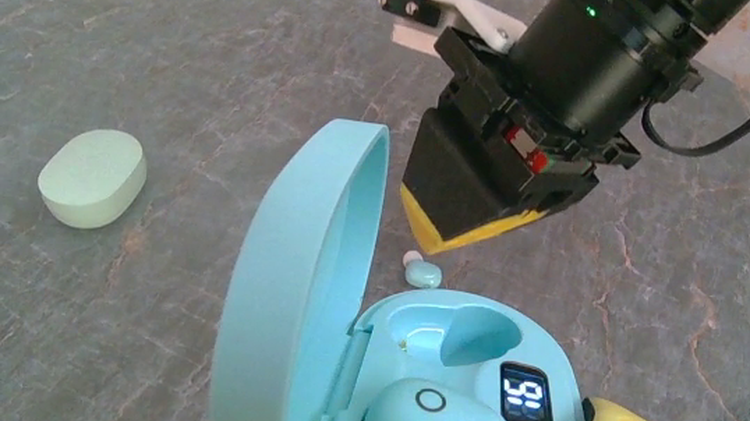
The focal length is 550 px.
Would someone be mistaken to describe the mint-green case at pixel (92,179) as bigger than the lit display at pixel (526,397)? no
If you wanted to hide one of these under the other, which would go on top, the mint-green case at pixel (92,179) or the lit display at pixel (526,397)? the mint-green case
Someone directly in front of the camera, looking back at it, wants to face the mint-green case at pixel (92,179). Should they turn left or right? right
Is the right half of the image free of the mint-green case at pixel (92,179)? yes
